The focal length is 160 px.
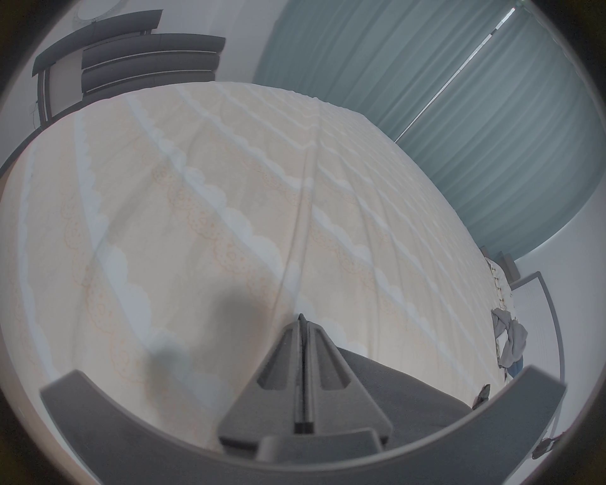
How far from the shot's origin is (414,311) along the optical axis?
5.78 inches

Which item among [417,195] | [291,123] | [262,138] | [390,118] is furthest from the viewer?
[390,118]

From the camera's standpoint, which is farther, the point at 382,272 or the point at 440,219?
the point at 440,219

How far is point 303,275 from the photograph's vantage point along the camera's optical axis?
0.364 feet

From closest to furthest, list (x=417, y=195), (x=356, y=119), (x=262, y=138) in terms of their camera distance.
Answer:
(x=262, y=138), (x=417, y=195), (x=356, y=119)

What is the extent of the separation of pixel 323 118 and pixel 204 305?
18.12 inches

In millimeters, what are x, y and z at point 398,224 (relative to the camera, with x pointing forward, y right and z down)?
(222, 145, -27)

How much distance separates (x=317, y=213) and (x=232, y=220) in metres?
0.077

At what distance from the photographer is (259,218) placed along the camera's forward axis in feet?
0.387

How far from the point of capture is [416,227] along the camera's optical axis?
0.256 m

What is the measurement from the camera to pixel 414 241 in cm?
22.3

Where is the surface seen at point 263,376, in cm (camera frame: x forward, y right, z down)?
(5.0, -1.4, 5.0)

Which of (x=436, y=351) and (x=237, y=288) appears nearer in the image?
(x=237, y=288)

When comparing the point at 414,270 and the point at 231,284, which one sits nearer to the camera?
the point at 231,284

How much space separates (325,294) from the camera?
0.111 m

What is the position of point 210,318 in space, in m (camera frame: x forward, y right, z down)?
(0.073, -0.047, 0.039)

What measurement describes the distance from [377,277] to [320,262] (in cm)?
6.2

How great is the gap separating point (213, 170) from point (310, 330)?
139 mm

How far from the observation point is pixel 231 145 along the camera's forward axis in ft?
0.486

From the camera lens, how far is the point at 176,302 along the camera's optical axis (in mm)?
68

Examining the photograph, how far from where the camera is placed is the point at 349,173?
0.750ft

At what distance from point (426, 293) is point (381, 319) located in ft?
0.347

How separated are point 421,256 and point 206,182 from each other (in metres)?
0.280
